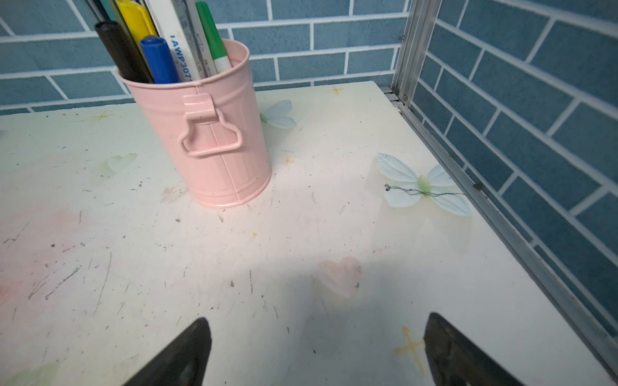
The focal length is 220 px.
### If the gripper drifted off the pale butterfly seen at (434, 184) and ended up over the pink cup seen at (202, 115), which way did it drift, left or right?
Left.

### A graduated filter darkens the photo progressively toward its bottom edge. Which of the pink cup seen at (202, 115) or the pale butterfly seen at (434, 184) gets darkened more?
The pale butterfly.

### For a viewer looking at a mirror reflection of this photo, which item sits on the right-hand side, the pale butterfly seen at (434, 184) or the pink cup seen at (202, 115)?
The pink cup.

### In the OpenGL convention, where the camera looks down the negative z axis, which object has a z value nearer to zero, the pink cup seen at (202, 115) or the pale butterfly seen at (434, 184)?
The pink cup.

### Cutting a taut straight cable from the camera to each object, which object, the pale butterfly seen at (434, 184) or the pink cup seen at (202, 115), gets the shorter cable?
The pink cup.

